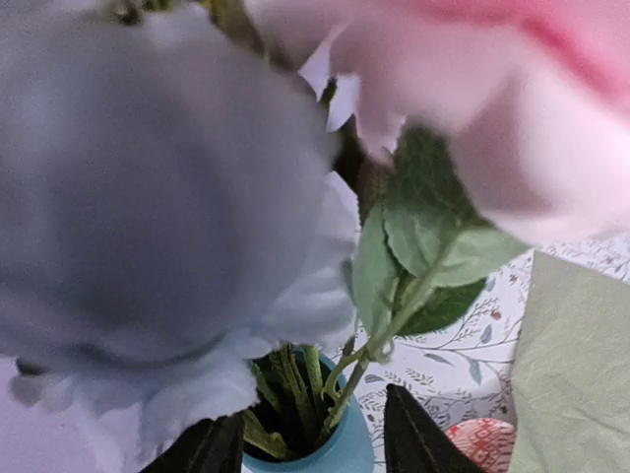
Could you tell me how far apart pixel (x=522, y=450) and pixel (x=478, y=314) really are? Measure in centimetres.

20.4 centimetres.

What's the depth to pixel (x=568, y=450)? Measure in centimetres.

21.9 centimetres.

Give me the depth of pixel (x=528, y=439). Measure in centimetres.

22.8 centimetres.

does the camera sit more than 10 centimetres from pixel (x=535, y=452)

Yes.

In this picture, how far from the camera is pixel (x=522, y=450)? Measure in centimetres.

21.5 centimetres.

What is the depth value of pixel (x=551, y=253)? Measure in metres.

0.443 metres.

